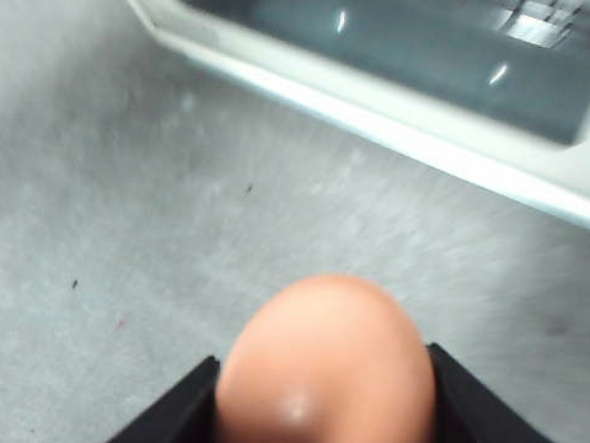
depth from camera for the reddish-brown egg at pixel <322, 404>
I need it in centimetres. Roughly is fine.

about 9 cm

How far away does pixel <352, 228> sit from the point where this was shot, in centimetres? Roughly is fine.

about 32 cm

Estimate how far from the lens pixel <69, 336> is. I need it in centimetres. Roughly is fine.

about 34 cm

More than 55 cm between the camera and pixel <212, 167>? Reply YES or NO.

NO

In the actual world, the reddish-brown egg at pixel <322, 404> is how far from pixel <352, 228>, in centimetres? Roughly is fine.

about 23 cm

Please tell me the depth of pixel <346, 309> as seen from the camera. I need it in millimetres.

about 100 mm

